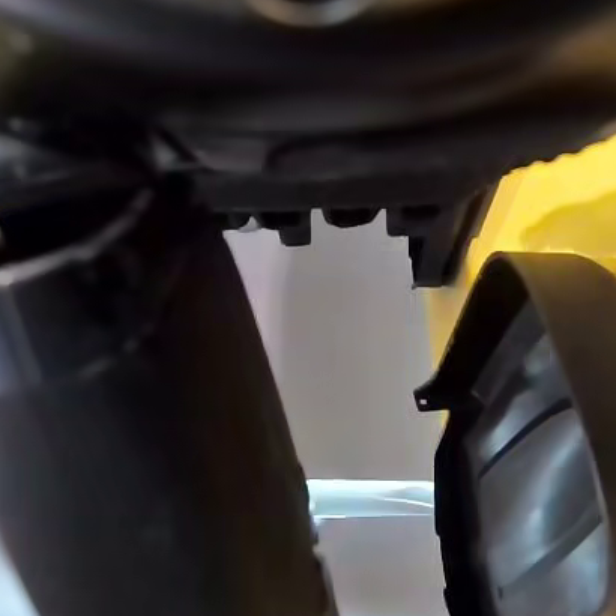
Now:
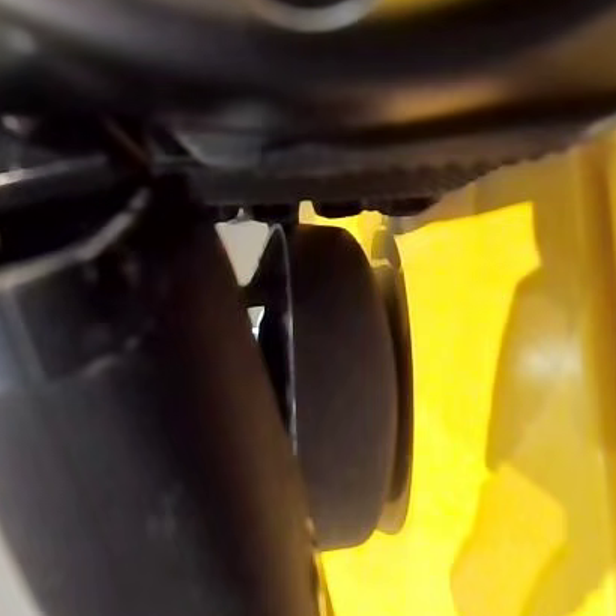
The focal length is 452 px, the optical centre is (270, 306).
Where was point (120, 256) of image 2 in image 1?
on the gripper
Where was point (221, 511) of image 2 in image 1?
on the gripper
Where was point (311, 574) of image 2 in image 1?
on the gripper
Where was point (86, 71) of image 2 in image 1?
on the gripper
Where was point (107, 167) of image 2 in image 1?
on the gripper
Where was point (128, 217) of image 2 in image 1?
on the gripper
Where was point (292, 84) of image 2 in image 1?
on the gripper
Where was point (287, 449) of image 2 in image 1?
on the gripper
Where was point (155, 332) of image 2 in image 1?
on the gripper
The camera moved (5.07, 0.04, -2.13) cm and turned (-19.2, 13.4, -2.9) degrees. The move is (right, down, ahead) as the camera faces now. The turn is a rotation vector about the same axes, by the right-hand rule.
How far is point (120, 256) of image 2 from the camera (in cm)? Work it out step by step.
Same point in image 1: it moves with the camera, so can't triangulate
Depth ≈ 5.3 cm
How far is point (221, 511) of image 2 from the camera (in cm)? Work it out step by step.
Same point in image 1: it moves with the camera, so can't triangulate
Depth ≈ 6.1 cm
